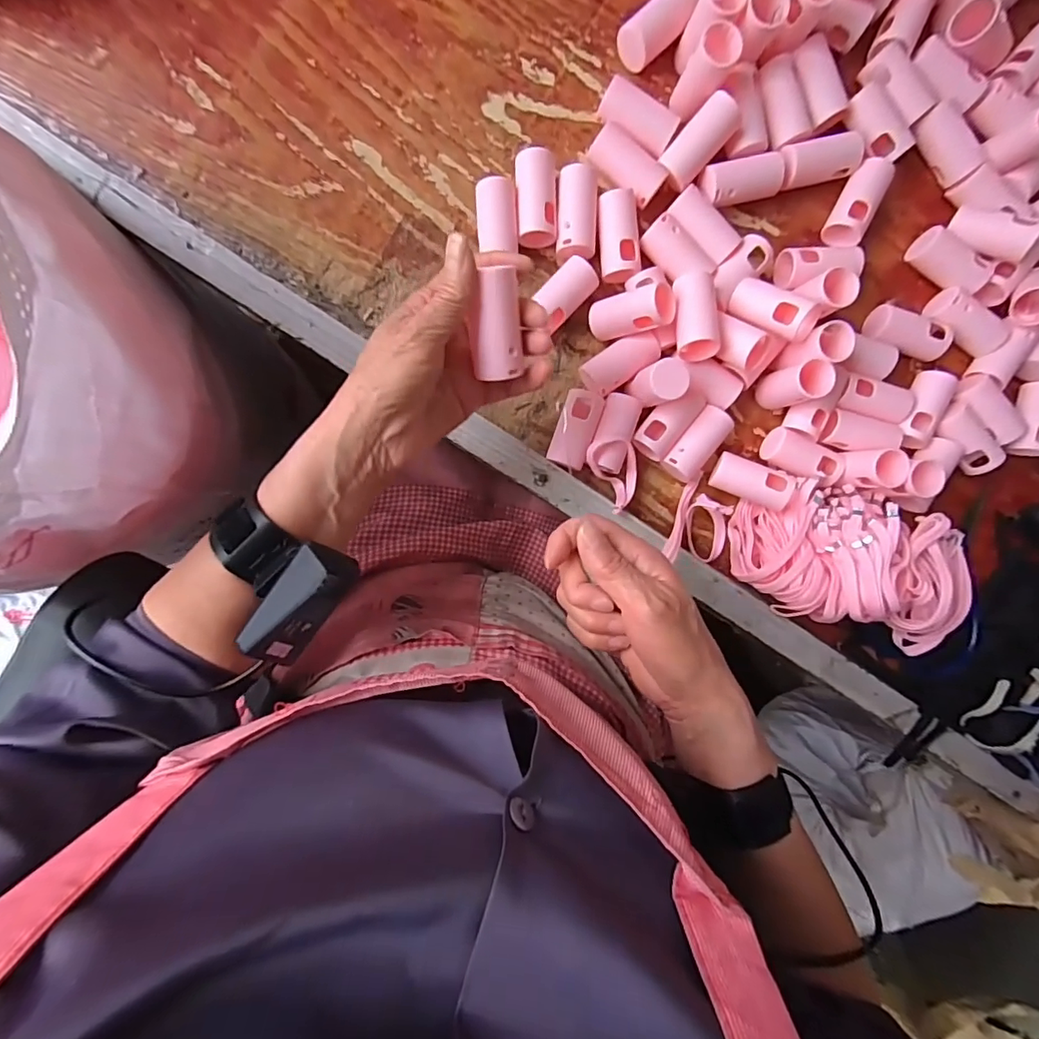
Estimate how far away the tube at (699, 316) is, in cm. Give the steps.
Edges: (694, 270), (699, 361)
Real size ~ 7.0 cm
Size in pixels = sqrt((699 - 694)**2 + (361 - 270)**2) = 91 px
Focal length ~ 500 px
Depth = focal length * real size / size in pixels = 500 * 7.0 / 91 = 38.5 cm
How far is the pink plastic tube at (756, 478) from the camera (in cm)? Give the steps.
Edges: (714, 468), (792, 496)
Real size ~ 6.9 cm
Size in pixels = sqrt((792 - 714)**2 + (496 - 468)**2) = 83 px
Depth = focal length * real size / size in pixels = 500 * 6.9 / 83 = 41.6 cm
